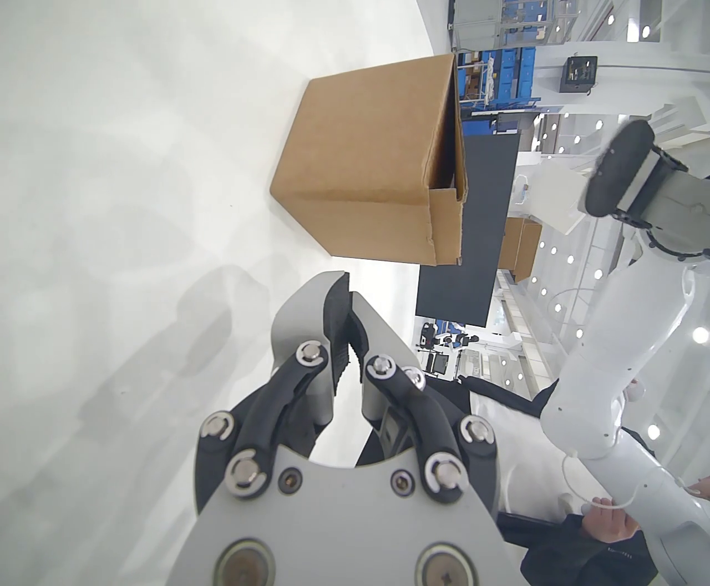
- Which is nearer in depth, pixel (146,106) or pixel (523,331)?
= pixel (146,106)
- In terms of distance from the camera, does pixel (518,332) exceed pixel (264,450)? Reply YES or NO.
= YES.
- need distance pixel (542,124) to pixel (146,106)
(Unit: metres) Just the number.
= 8.855
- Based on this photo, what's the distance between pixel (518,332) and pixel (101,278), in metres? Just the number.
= 7.154
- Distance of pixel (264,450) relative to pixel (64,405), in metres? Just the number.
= 0.066
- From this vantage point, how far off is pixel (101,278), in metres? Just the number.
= 0.078
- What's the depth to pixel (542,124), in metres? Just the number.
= 6.172
